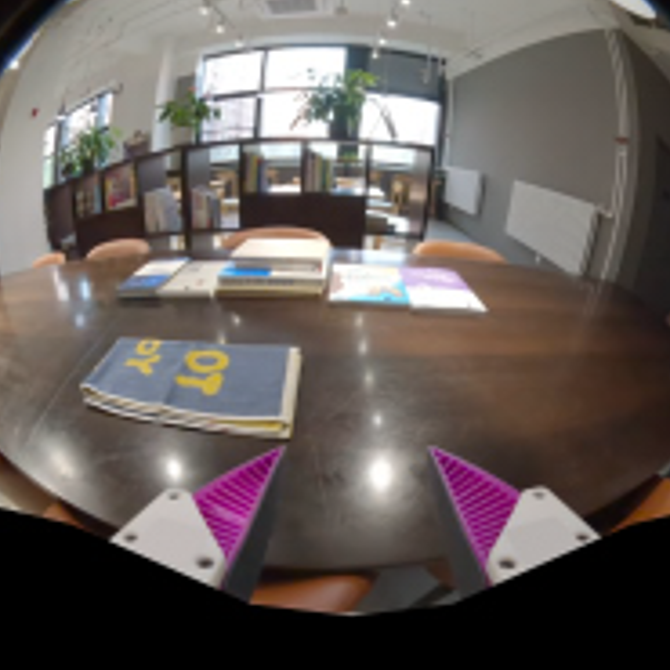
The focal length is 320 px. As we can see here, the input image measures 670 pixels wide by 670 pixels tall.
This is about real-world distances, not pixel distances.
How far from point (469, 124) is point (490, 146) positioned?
3.083 feet

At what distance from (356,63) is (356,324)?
6.240 metres

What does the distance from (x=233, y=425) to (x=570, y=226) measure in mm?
3006

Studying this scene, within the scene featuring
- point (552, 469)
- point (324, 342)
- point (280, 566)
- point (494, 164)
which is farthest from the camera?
point (494, 164)

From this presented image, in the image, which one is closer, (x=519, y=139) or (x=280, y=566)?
(x=280, y=566)

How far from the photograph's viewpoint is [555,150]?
217.1 centimetres

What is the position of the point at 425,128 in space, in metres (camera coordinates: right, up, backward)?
(1.690, 3.970, -4.967)

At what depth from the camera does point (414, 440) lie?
0.388 meters

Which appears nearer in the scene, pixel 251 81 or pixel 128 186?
pixel 128 186

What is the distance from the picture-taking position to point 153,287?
69.9 cm

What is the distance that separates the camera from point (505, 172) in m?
3.251

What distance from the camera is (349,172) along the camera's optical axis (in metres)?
5.342

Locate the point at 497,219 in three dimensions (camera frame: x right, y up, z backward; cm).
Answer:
(215.9, 154.7, -362.8)

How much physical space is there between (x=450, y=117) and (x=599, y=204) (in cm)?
410.9

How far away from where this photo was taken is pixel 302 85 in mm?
4560

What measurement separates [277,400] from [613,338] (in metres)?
0.878

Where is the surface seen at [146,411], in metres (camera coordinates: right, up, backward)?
(-0.270, -0.109, -0.385)

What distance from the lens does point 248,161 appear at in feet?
5.184

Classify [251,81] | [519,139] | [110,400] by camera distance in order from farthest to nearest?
[251,81], [519,139], [110,400]

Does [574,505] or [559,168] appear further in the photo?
[559,168]

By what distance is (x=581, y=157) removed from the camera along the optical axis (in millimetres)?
1830

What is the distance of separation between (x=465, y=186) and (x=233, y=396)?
5178mm

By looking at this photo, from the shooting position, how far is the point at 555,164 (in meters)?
2.236
